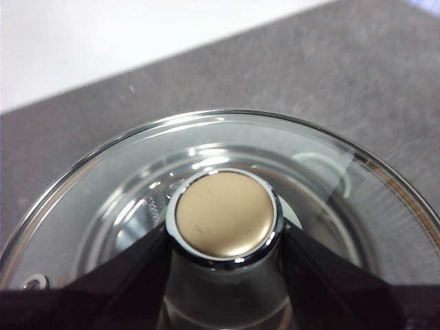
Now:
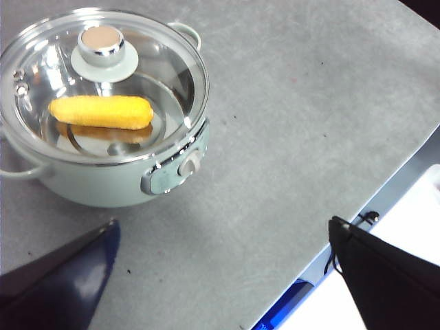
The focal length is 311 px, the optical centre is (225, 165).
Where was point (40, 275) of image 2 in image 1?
on the gripper
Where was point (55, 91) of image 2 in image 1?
hidden
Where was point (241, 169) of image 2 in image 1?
out of view
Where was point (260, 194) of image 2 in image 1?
out of view
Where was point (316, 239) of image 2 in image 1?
out of view
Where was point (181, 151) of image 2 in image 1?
out of view
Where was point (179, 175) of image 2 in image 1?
out of view
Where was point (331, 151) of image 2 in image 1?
out of view
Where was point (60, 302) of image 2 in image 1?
on the gripper
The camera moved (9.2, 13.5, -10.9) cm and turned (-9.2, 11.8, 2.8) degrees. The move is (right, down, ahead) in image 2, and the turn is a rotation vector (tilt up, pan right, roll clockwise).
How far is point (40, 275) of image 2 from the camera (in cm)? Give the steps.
Same point in image 1: it moves with the camera, so can't triangulate
Depth by eye ≈ 8.5 cm
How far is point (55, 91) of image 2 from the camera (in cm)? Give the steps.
Same point in image 1: hidden, so can't triangulate
Depth by eye ≈ 41.1 cm
